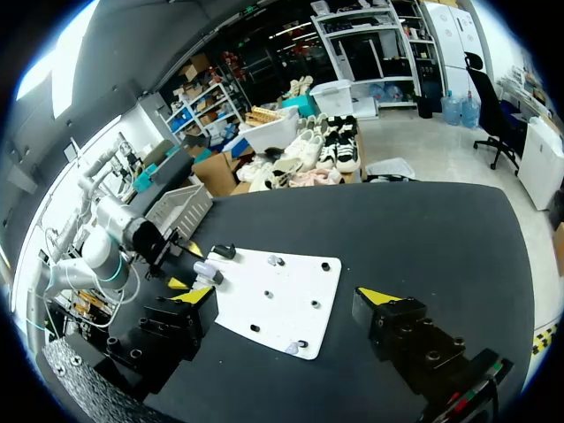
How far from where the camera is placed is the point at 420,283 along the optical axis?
193mm

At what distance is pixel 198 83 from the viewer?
2.83 meters

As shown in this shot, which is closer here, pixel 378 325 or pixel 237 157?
pixel 378 325

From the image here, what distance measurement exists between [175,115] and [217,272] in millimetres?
4977

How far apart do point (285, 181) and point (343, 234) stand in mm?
600

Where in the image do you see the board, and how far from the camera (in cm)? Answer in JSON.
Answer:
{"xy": [272, 309], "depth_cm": 25.8}

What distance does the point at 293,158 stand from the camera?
902 mm

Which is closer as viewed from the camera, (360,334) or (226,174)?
(360,334)

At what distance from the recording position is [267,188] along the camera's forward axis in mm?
880

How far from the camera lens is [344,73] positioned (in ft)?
7.26

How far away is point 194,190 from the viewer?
0.60 m

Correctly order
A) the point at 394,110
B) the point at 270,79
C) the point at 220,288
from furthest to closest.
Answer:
the point at 270,79 > the point at 394,110 > the point at 220,288

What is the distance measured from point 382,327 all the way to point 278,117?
1.37 meters

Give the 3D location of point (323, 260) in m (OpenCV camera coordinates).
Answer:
(0.066, 0.078, 0.283)

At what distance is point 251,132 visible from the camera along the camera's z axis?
1.21m

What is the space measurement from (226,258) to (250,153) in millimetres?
1856

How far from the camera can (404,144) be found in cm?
158.2

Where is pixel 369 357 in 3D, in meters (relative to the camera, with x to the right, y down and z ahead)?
(0.109, 0.181, 0.159)
